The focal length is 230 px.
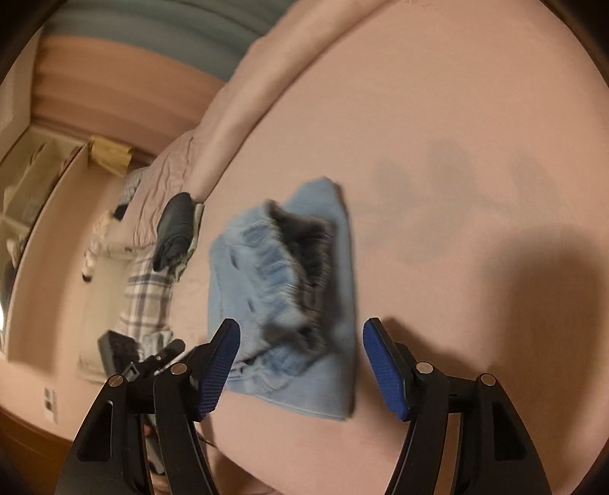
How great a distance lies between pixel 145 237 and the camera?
0.894 metres

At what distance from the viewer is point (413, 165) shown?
0.450 ft

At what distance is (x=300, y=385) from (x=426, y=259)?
0.118m

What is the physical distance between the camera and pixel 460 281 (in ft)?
0.323

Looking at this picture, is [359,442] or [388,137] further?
[388,137]

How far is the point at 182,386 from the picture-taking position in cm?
6.3

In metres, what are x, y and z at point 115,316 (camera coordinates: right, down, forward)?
(-0.904, 0.278, 0.840)

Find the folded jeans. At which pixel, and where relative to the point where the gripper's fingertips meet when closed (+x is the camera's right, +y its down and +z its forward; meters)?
(289,289), offset (-0.009, -0.019, 0.005)

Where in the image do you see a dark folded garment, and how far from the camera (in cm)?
(175, 232), 58.8 cm

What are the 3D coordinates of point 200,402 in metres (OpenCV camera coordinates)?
(-0.033, 0.047, 0.061)

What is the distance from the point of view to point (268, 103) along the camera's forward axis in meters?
0.440

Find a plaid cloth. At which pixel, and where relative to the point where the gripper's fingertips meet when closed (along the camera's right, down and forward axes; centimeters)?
[147,297], offset (-58.0, 10.5, 59.6)

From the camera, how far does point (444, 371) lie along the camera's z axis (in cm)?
9.1

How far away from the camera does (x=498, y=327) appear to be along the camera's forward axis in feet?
0.250

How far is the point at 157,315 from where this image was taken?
0.716m

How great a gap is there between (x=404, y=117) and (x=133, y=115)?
1.658 m

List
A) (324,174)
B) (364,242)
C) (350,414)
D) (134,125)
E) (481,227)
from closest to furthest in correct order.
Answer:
(481,227) < (350,414) < (364,242) < (324,174) < (134,125)

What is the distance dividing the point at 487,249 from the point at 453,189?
0.042m

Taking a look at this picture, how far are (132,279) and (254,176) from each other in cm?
81.1

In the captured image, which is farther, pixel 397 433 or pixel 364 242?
pixel 364 242
